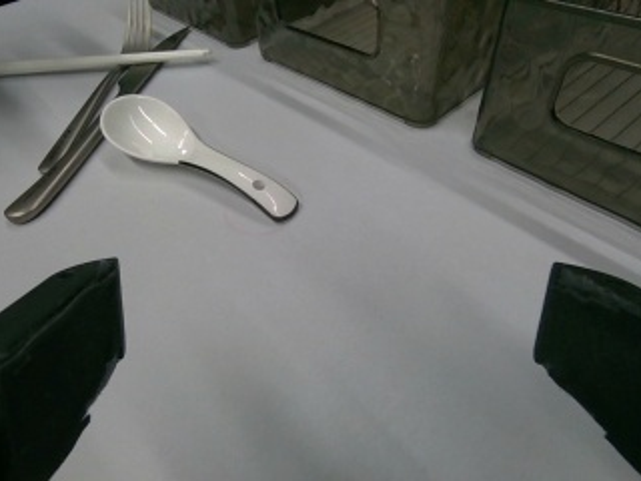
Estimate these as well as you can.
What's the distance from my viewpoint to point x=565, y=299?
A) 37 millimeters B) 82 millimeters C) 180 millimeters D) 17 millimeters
B) 82 millimeters
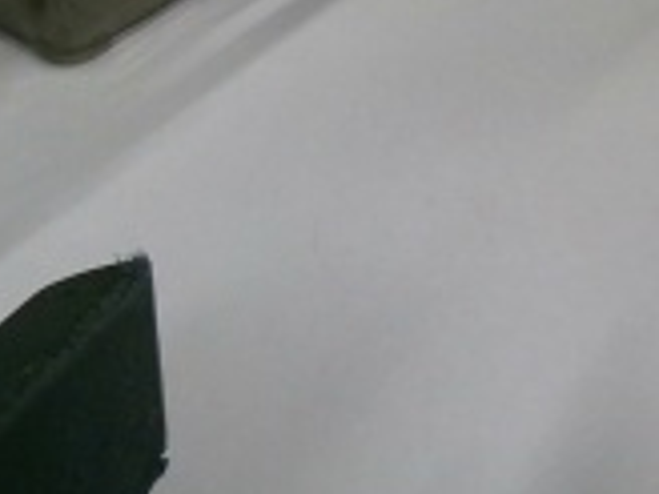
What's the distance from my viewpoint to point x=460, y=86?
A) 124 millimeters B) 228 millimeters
B) 228 millimeters
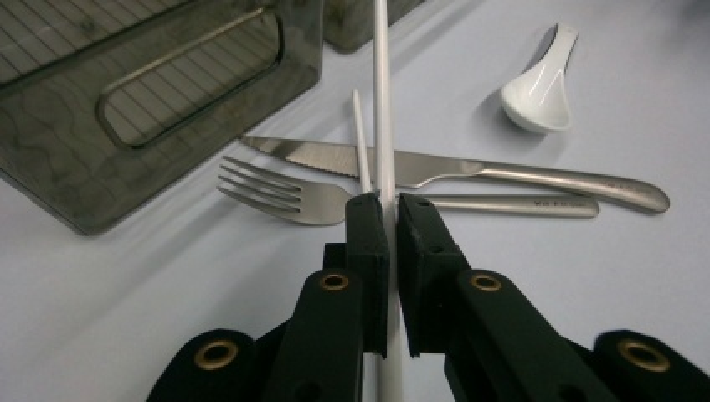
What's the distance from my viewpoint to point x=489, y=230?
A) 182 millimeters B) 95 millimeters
A) 182 millimeters
